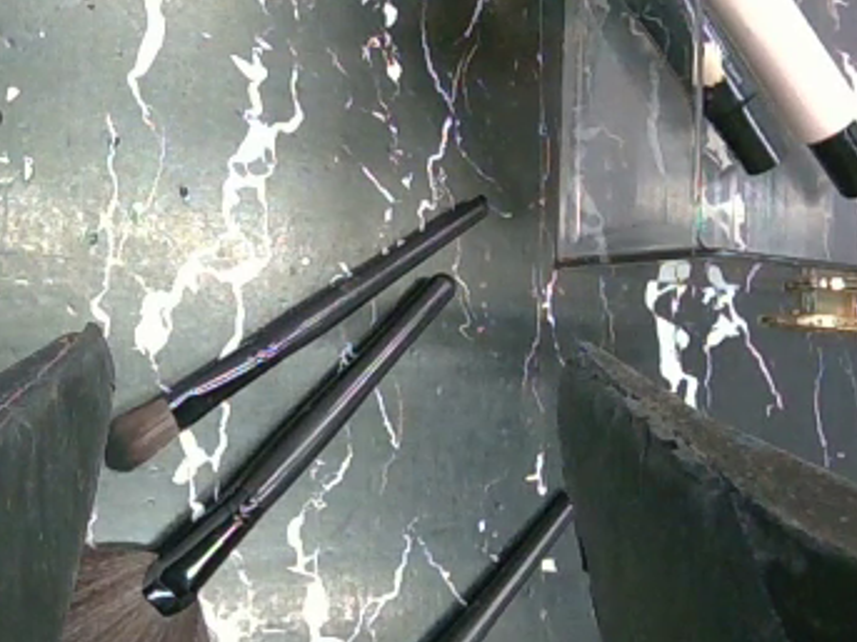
- Which way should the gripper drift, left or right, to bump into the handle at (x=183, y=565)?
A. right
B. left
- B.
- To keep clear of the handle, which way should the gripper head, right or left, from the camera's view?
A. right
B. left
- A.
